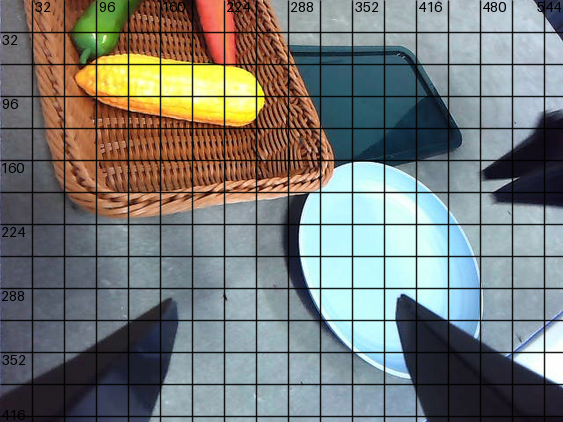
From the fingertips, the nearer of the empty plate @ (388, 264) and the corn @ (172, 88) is the corn.
